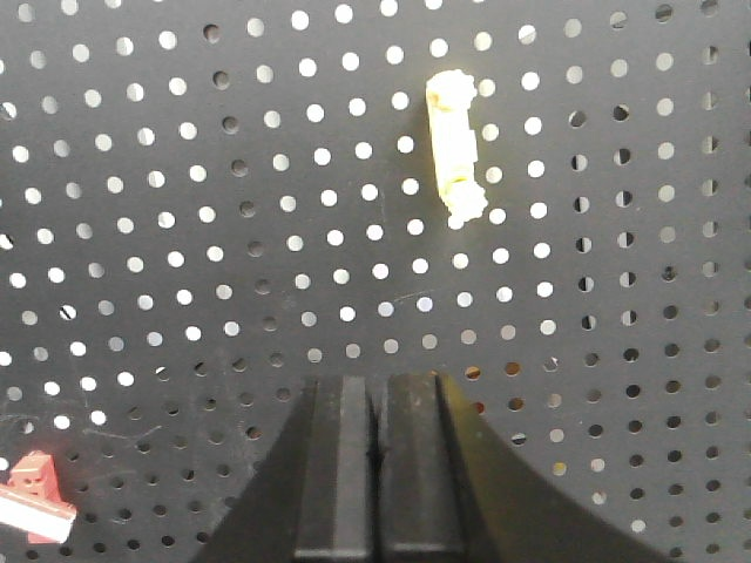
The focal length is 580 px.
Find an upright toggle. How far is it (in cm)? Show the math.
Location: (452, 146)
Edges: (432, 152), (475, 147)
Size in pixels = √((475 − 432)² + (152 − 147)²) = 43 px
Actual size ≈ 1.5 cm
Distance from the camera = focal length × actual size / size in pixels = 580 × 1.5 / 43 = 20.2 cm
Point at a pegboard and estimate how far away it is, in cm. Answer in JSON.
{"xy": [176, 235], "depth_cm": 22.7}
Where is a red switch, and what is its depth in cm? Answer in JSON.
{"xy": [35, 497], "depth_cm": 24.1}
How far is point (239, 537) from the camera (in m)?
0.069
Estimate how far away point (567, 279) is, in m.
0.229
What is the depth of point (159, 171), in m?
0.222
